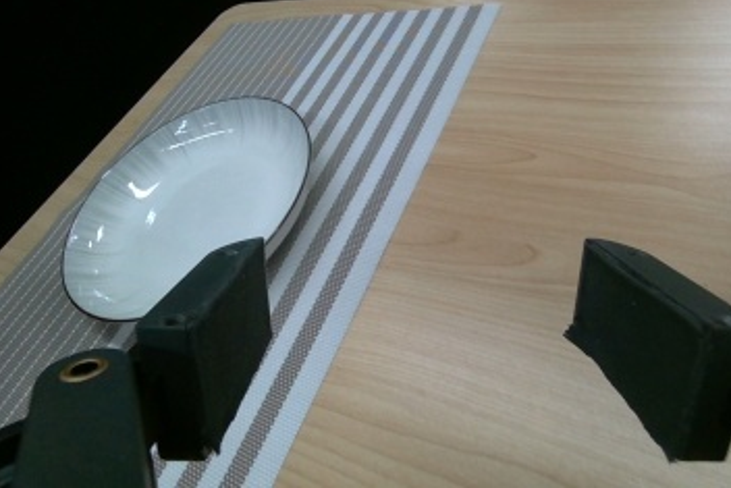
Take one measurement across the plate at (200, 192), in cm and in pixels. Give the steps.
True size ~ 17.8 cm
Edges: (64, 261), (310, 146)
Apparent size = sqrt((310 - 64)**2 + (261 - 146)**2) = 272 px
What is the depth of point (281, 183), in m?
0.312
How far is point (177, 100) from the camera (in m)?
0.430
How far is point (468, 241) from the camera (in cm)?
24.0
